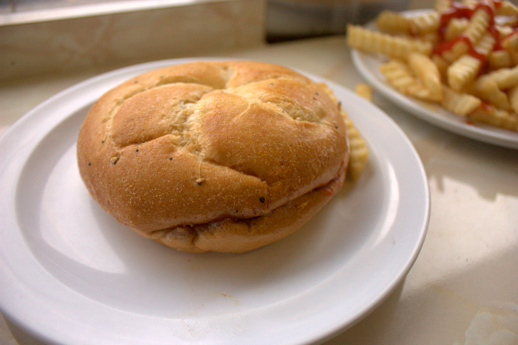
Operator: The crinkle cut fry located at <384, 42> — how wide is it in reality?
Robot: Approx. 1.3 cm
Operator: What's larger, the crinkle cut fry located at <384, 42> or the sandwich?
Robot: The sandwich
